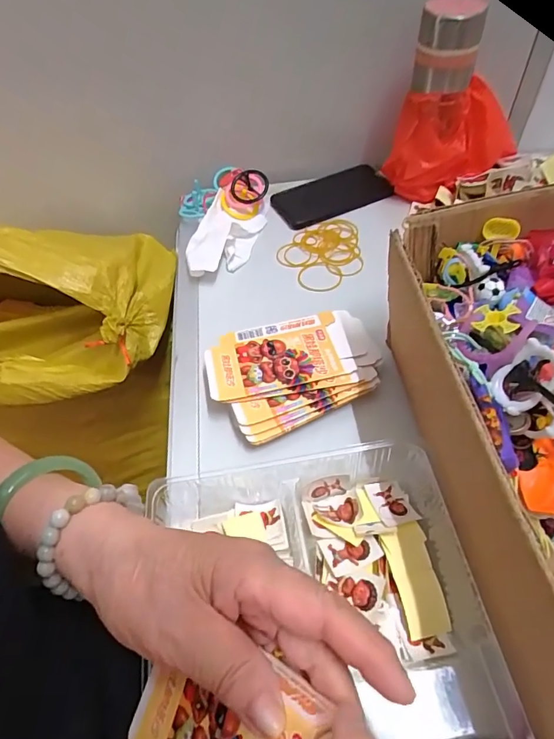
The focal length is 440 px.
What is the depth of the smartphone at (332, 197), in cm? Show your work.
Edge pixels: (278, 214), (386, 178)
Real span across the line of sight ≈ 15.5 cm
Span in pixels = sqrt((386 - 278)^2 + (214 - 178)^2) = 114 px
Depth = focal length * real span / span in pixels = 440 * 15.5 / 114 = 59.8 cm
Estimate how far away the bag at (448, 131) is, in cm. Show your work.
Edge pixels: (380, 172), (500, 106)
Real span across the line of sight ≈ 16.8 cm
Span in pixels = sqrt((500 - 380)^2 + (172 - 106)^2) = 137 px
Depth = focal length * real span / span in pixels = 440 * 16.8 / 137 = 54.0 cm
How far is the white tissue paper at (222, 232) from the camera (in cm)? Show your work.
Edge pixels: (224, 192), (188, 270)
Real span across the line of sight ≈ 10.8 cm
Span in pixels = sqrt((224 - 188)^2 + (270 - 192)^2) = 86 px
Depth = focal length * real span / span in pixels = 440 * 10.8 / 86 = 55.3 cm
